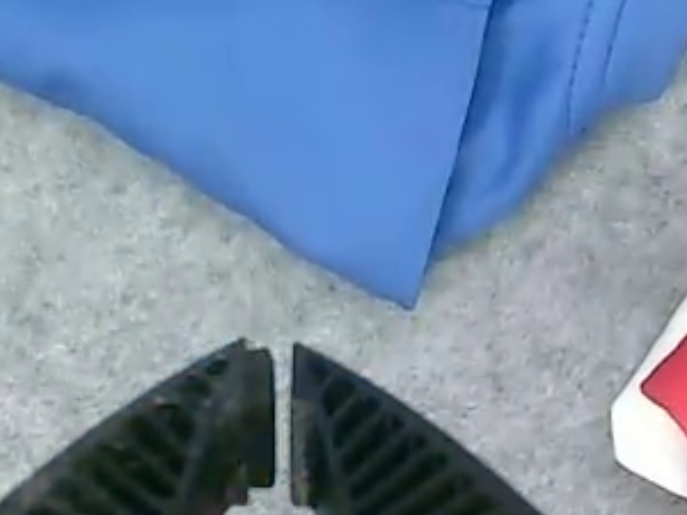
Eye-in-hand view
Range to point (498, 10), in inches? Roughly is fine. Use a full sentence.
Point (498, 10) is at a depth of 9 inches.
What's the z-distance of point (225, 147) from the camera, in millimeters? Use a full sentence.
The camera sees point (225, 147) at a depth of 231 millimeters.
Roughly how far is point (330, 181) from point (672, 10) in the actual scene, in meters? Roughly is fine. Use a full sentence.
Measured point to point, point (330, 181) and point (672, 10) are 0.08 meters apart.
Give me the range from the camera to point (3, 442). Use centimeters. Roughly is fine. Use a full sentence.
Along the camera's viewing axis, point (3, 442) is 26 centimeters out.
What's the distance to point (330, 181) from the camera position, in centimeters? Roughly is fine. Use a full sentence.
The estimated depth of point (330, 181) from the camera is 23 centimeters.
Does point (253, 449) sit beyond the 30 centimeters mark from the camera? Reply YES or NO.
NO
